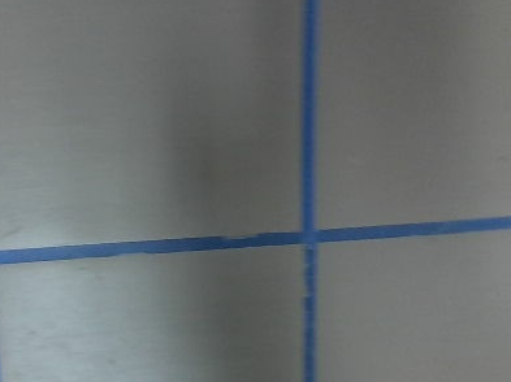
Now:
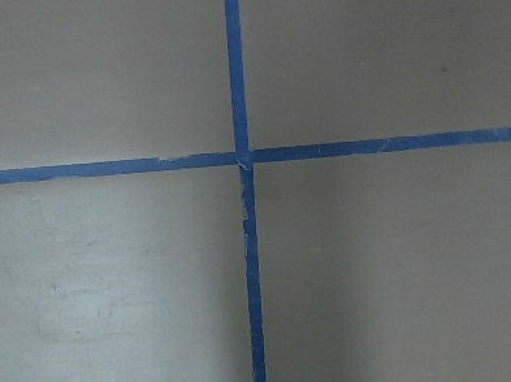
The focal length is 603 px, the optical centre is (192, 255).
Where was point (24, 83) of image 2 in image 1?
[93, 159]
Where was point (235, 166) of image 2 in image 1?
[300, 246]
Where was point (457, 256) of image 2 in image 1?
[500, 333]
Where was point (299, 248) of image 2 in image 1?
[356, 325]
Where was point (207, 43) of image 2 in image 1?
[278, 126]
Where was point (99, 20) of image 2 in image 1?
[173, 99]
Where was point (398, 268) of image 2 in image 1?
[446, 344]
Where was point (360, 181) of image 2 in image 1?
[417, 262]
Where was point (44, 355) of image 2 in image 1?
out of view
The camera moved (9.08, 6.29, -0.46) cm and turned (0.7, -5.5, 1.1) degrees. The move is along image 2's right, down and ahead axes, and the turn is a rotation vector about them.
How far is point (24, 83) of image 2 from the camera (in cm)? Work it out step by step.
In image 1: (93, 159)
Lens distortion: small
With the camera's turn undone = (93, 159) rotated by (-0.7, 5.5, -1.1) degrees = (150, 169)
Shift in x = 150 - 24 = 126 px
Pixels from centre = 150 - 192 = -42 px
Depth = (focal length · move right - pixels from centre · move ahead) / shift = (603 · 9.08 - (-42) · (-0.46)) / 126 = (5475.24 - 19.32) / 126 = 5455.92 / 126 = 43.3 cm
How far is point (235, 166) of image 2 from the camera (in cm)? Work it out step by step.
In image 1: (300, 246)
Lens distortion: small
With the camera's turn undone = (300, 246) rotated by (-0.7, 5.5, -1.1) degrees = (361, 251)
Shift in x = 361 - 235 = 126 px
Pixels from centre = 361 - 192 = 169 px
Depth = (focal length · move right - pixels from centre · move ahead) / shift = (603 · 9.08 - 169 · (-0.46)) / 126 = (5475.24 - (-77.74)) / 126 = 5552.98 / 126 = 44.1 cm
